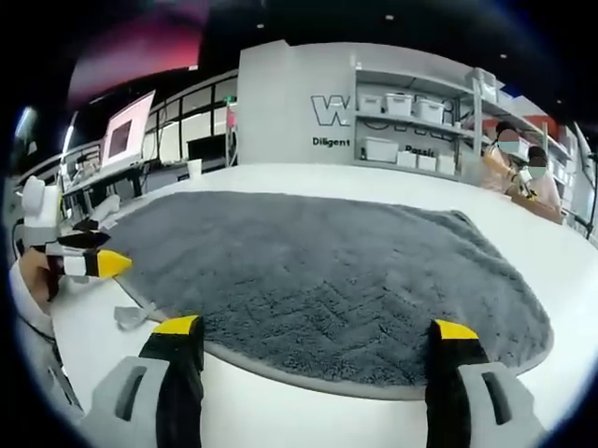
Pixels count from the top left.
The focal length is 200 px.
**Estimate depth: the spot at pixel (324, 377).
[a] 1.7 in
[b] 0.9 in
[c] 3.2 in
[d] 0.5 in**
[c] 3.2 in

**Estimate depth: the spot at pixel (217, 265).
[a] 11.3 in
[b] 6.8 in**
[b] 6.8 in

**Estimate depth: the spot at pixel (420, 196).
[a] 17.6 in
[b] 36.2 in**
[a] 17.6 in

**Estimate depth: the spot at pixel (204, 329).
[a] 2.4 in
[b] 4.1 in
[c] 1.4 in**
[b] 4.1 in

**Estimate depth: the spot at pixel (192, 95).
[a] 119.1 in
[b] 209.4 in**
[a] 119.1 in

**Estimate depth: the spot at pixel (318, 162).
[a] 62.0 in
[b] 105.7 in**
[b] 105.7 in

